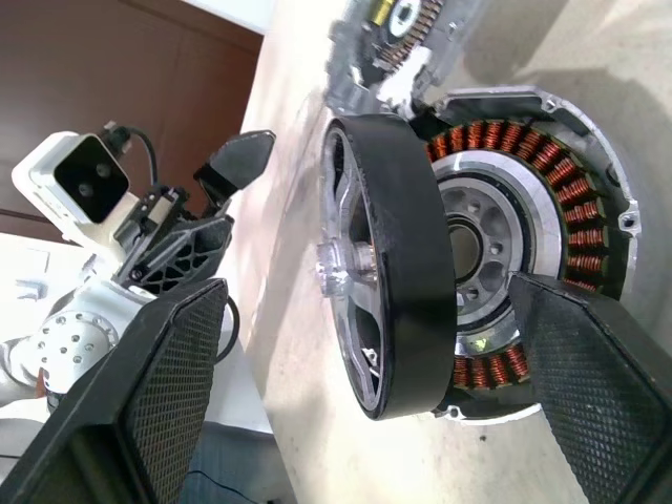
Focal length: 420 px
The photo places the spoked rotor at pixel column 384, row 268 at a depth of 8.8 cm.
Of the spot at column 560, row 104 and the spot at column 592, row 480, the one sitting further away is the spot at column 560, row 104.
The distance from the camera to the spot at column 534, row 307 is 8.7 cm.
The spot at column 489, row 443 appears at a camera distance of 13.1 cm.
